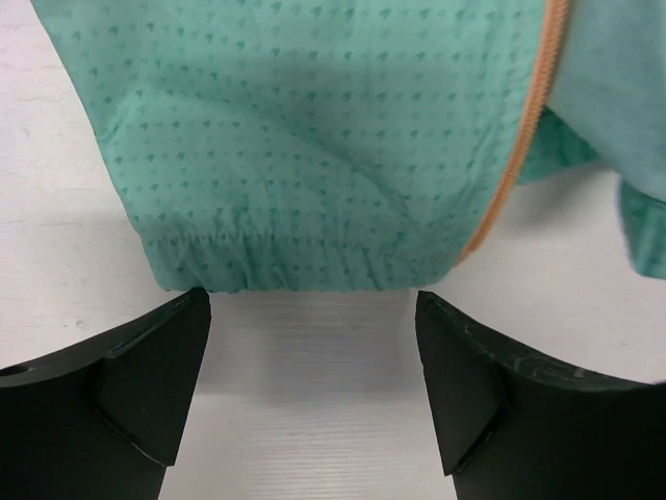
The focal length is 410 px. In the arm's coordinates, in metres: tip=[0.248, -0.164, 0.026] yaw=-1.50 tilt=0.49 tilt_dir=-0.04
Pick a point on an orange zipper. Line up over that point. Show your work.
Orange zipper: at (552, 18)
Spot straight below the gripper: (309, 281)
Error right in the picture ≈ 0.062 m
Error up in the picture ≈ 0.089 m
Picture right, in the arm's axes = (cos(yaw), sin(yaw)) = (cos(-1.50), sin(-1.50)) = (0.071, -0.997)
Picture up, in the arm's axes = (-sin(yaw), cos(yaw)) = (0.997, 0.071)
Move = error right × picture right + error up × picture up = 0.062 × (0.071, -0.997) + 0.089 × (0.997, 0.071) = (0.093, -0.055) m
Target = tip + move = (0.248, -0.164) + (0.093, -0.055) = (0.341, -0.219) m
Length of the move = √(0.093² + (-0.055)²) = 0.108 m
Lined up already (within 0.02 m)? 0.108 ≥ 0.02, so no
